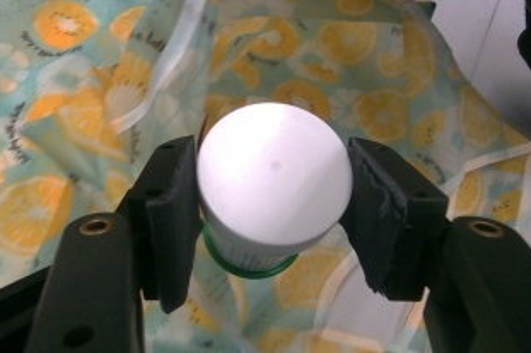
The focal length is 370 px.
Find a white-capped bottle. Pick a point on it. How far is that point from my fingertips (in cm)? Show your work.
Where the fingertips would meet: pixel (262, 186), depth ≈ 10.8 cm
White-capped bottle: pixel (272, 190), depth ≈ 8.7 cm
Forward = object depth - fingertip depth = 8.7 - 10.8 = -2.1 cm
Right of the fingertips ≈ 0.1 cm
Down from the fingertips ≈ 0.2 cm
Total distance = sqrt(forward^2 + right^2 + down^2) = sqrt((-2.1)^2 + 0.1^2 + 0.2^2) = 2.1 cm
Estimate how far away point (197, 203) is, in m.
0.10
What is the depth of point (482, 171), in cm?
28.2
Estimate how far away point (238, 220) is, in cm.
8.4
